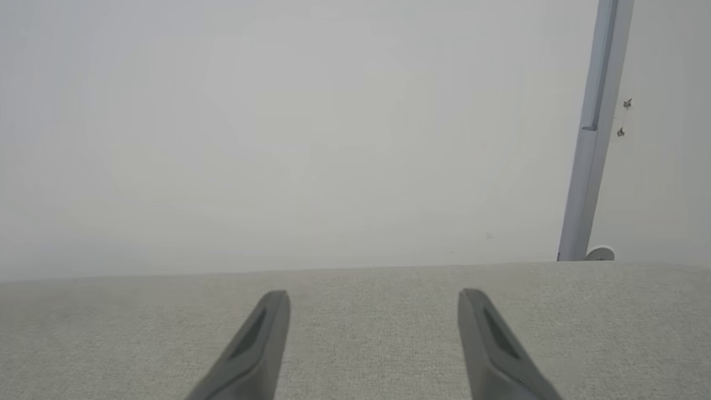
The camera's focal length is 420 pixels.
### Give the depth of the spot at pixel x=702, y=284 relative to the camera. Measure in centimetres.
36.8 cm

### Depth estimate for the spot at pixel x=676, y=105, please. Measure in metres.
0.549 m

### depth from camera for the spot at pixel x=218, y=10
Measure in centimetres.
49.5 cm

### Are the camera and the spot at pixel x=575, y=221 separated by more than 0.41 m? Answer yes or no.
Yes

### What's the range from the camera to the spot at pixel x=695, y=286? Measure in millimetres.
366 mm

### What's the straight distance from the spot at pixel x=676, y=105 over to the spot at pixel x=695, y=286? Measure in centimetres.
30.0 cm

